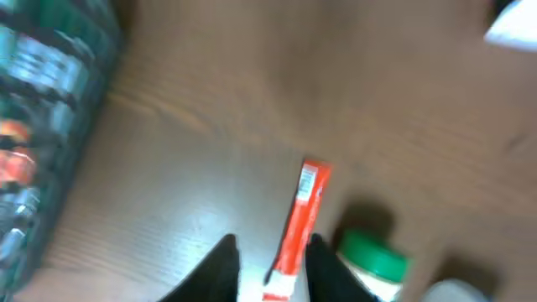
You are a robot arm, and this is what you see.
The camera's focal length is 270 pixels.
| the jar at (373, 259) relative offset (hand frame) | Right 9.4 centimeters, down 12.3 centimeters and forward 10.6 centimeters. |
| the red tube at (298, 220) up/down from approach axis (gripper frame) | Down 12.5 centimeters. |
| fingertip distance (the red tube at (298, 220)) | 20.8 centimeters. |
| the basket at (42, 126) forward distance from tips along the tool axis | 14.6 centimeters. |
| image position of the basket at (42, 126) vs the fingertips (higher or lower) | Higher. |
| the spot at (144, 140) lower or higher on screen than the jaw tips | Higher. |
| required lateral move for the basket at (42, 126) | Left. |
